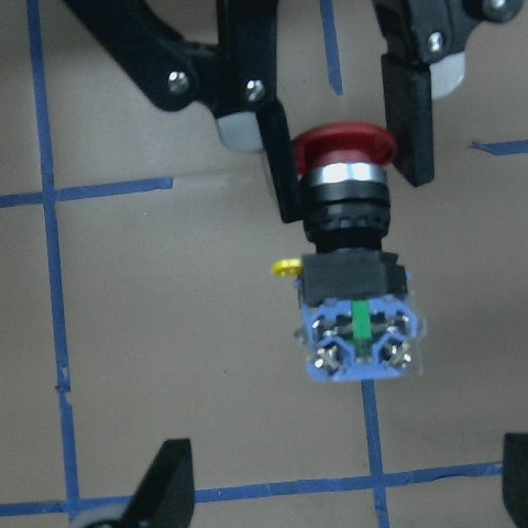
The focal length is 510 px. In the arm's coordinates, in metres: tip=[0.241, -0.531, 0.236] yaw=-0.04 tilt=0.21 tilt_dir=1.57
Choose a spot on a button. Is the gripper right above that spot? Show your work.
Button: pixel (354, 275)
Where the gripper would land: (327, 368)
Error right in the picture ~ 0.007 m
Error up in the picture ~ 0.055 m
Picture right, in the arm's axes = (cos(yaw), sin(yaw)) = (cos(-0.04), sin(-0.04)) = (0.999, -0.040)
Picture up, in the arm's axes = (-sin(yaw), cos(yaw)) = (0.040, 0.999)
Move = error right * picture right + error up * picture up = 0.007 * (0.999, -0.040) + 0.055 * (0.040, 0.999) = (0.009, 0.055) m
Target = tip + move = (0.241, -0.531) + (0.009, 0.055) = (0.250, -0.476) m
Length of the move = sqrt(0.009**2 + 0.055**2) = 0.056 m
Lined up (within 0.02 m)? 0.056 >= 0.02, so no
